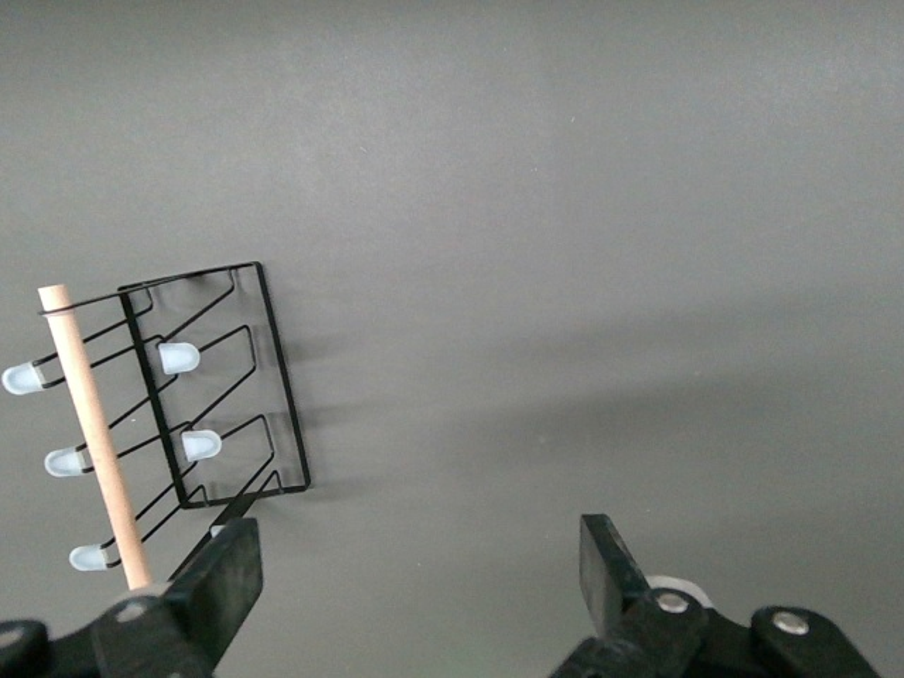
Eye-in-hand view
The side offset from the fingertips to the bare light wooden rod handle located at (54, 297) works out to 23 centimetres to the left.
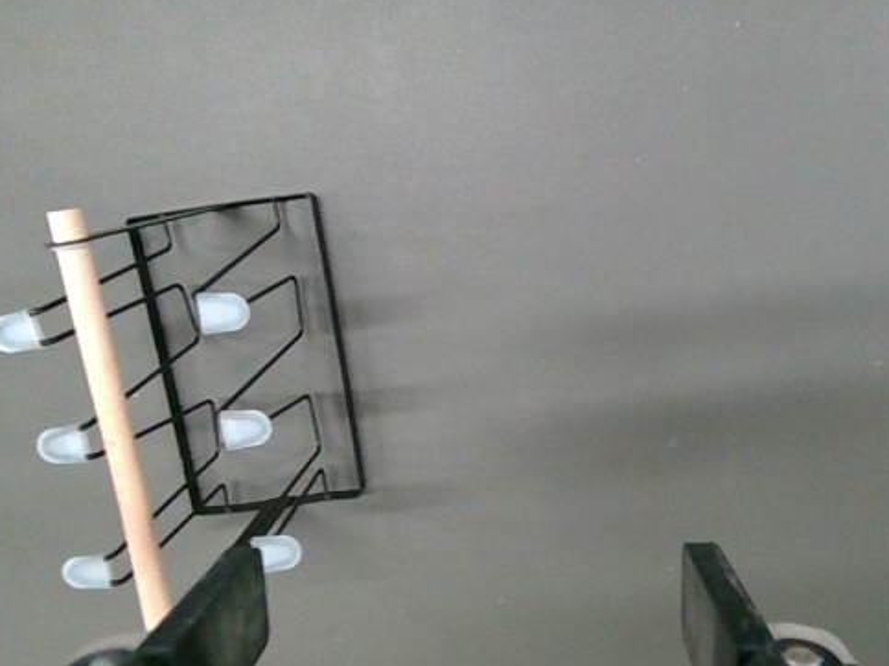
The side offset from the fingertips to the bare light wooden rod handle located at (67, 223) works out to 20 centimetres to the left.
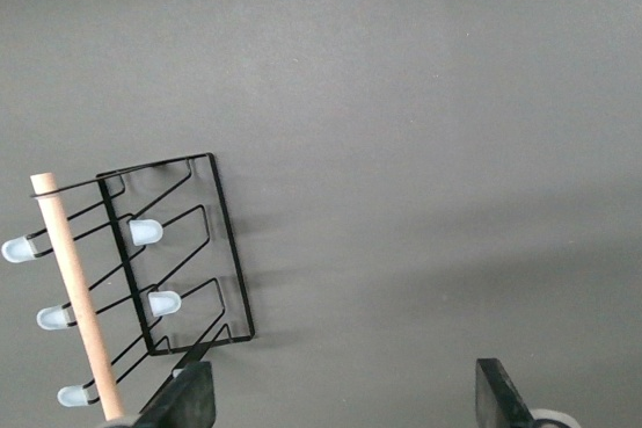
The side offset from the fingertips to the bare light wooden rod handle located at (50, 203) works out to 23 centimetres to the left.
